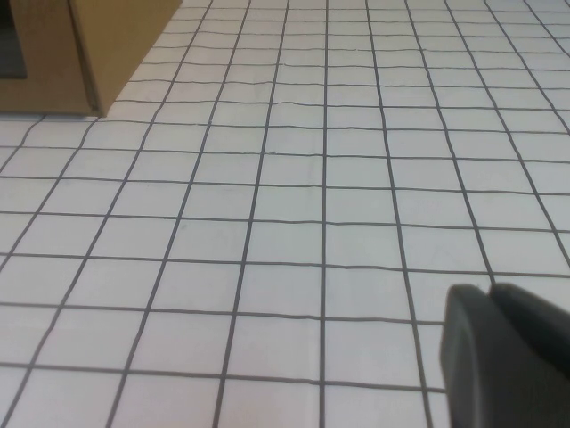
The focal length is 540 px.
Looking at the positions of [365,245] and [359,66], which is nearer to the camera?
[365,245]

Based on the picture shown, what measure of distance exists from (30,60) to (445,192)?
1.093 feet

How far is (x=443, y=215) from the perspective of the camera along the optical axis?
357 millimetres

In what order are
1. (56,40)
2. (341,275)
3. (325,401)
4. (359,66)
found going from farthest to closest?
(359,66)
(56,40)
(341,275)
(325,401)

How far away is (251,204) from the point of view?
0.369 meters

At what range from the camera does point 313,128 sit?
17.51 inches

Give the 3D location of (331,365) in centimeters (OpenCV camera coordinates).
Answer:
(2.7, 7.3, 26.9)

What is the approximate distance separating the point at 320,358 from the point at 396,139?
0.218m

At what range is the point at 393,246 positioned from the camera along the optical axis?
33.5 centimetres

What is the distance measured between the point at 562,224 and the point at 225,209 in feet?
0.716

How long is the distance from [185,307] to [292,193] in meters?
0.120

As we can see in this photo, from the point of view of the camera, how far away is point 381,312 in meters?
0.295

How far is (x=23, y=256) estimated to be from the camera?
336mm

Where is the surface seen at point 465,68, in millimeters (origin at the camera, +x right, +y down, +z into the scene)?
(182, -147, 525)

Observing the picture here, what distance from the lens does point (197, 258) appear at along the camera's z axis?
0.331m

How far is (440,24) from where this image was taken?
0.613 meters

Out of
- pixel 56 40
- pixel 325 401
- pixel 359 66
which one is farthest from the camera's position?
pixel 359 66

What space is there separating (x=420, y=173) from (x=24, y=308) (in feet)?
0.901

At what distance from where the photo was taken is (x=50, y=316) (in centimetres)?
29.8

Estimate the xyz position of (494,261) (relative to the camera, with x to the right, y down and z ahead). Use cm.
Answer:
(12.9, 2.5, 32.3)

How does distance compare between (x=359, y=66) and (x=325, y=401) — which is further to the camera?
(x=359, y=66)

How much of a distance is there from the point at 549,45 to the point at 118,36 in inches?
16.98

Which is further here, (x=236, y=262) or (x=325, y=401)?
(x=236, y=262)
